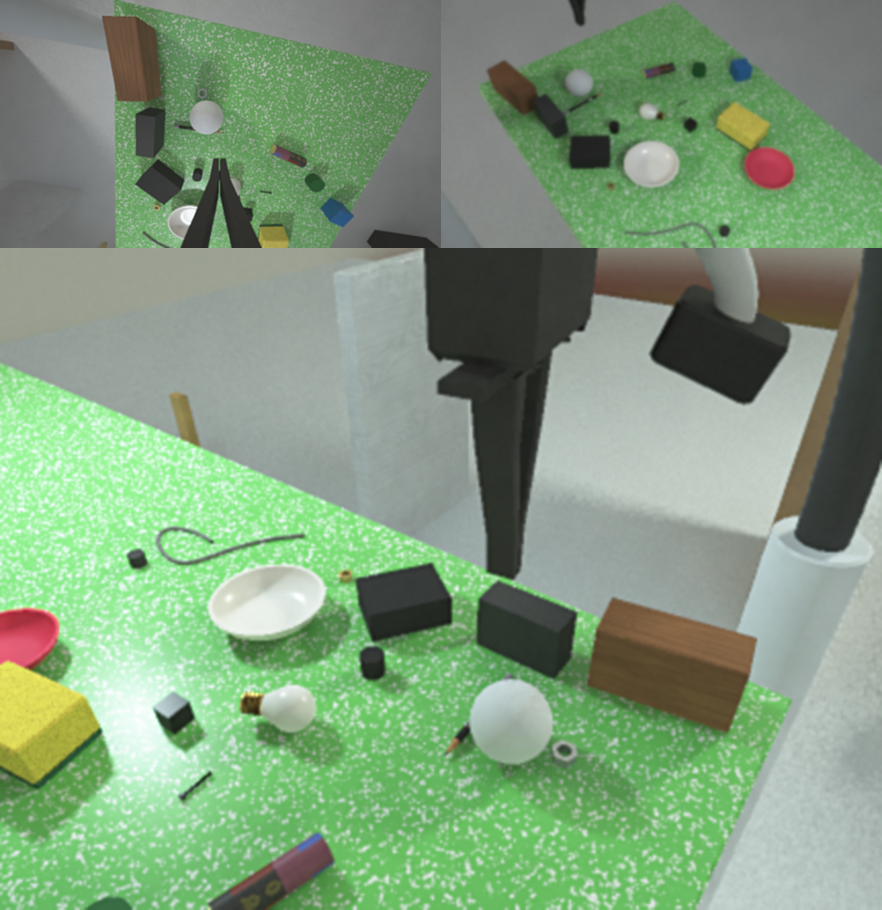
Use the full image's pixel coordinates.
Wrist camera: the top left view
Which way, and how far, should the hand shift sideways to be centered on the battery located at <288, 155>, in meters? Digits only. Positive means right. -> 0.132
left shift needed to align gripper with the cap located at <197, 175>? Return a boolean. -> True
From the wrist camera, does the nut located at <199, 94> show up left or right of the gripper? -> left
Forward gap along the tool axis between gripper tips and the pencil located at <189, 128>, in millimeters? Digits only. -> 164
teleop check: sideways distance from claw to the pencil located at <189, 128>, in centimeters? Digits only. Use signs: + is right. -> -5.5
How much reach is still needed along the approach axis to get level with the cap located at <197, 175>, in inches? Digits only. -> 5.9
